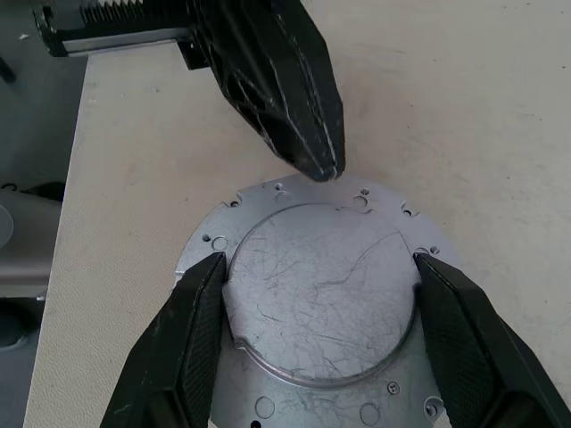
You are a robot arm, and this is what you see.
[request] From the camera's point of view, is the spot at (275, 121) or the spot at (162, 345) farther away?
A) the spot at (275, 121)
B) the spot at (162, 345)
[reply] A
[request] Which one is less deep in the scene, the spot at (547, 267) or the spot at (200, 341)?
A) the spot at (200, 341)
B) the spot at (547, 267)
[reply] A
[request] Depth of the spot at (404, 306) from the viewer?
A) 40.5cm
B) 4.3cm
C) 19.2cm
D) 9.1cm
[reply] D
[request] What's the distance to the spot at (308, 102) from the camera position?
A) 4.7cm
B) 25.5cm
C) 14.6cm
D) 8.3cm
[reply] D
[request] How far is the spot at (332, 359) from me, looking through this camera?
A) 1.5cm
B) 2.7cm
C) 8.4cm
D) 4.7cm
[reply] C
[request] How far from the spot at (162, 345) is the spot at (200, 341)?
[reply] 0.8cm
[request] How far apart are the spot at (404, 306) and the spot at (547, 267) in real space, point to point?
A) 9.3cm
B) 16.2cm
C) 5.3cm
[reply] A
